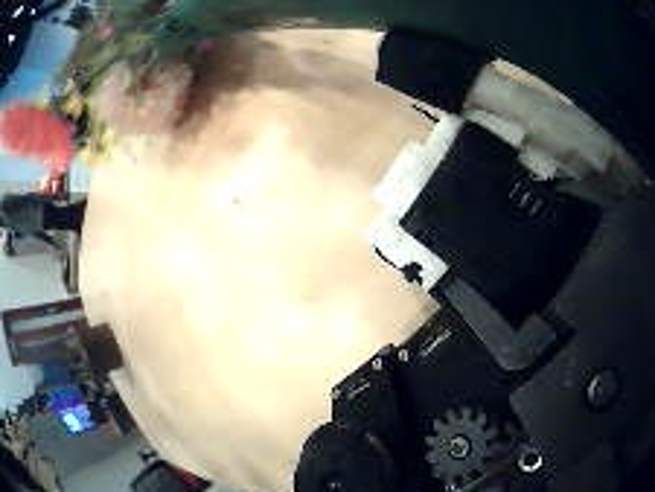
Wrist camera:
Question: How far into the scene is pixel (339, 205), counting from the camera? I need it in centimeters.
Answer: 13.0 centimeters.

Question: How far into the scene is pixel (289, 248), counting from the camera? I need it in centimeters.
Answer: 14.5 centimeters.

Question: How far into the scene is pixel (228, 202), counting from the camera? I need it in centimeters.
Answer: 16.2 centimeters.

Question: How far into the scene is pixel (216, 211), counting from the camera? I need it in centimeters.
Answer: 16.8 centimeters.

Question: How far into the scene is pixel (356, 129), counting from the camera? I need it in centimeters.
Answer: 12.0 centimeters.

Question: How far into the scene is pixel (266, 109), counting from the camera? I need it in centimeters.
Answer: 14.1 centimeters.

